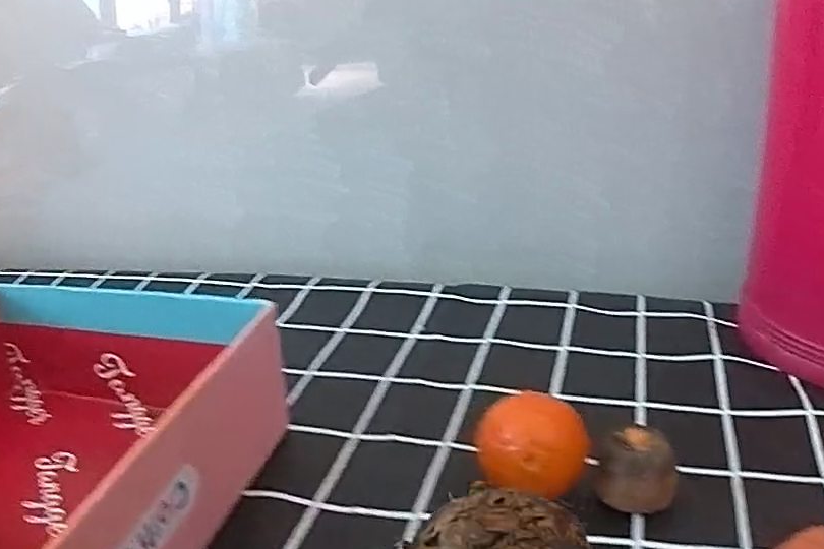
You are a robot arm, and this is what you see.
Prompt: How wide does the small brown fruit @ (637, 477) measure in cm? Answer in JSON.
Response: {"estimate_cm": 2.8}

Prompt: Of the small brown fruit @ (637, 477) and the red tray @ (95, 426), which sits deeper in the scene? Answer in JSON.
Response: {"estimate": "red tray"}

